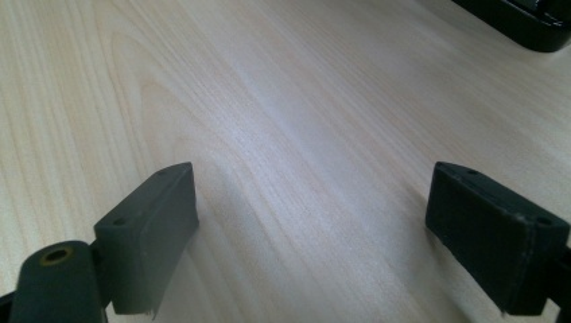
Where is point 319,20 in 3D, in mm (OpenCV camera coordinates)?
(18, -74, 154)

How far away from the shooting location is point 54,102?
0.428ft

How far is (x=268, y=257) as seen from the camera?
0.317ft

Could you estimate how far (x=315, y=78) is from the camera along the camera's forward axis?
0.440ft

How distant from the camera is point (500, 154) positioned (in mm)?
113

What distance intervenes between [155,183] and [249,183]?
40 millimetres

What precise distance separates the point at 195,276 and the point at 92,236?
0.041 meters

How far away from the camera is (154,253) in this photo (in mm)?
64

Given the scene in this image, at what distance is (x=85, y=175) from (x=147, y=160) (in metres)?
0.024

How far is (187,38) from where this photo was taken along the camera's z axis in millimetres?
149

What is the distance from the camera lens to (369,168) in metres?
0.112

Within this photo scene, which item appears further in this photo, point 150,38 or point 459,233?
point 150,38

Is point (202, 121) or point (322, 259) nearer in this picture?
point (322, 259)

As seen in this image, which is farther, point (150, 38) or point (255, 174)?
point (150, 38)

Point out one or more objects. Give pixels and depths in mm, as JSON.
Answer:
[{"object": "rack", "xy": [519, 23], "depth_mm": 138}]

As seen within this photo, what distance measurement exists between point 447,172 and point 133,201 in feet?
0.264

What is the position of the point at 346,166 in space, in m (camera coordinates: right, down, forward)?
(0.024, 0.002, 0.112)

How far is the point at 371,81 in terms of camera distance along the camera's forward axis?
133mm
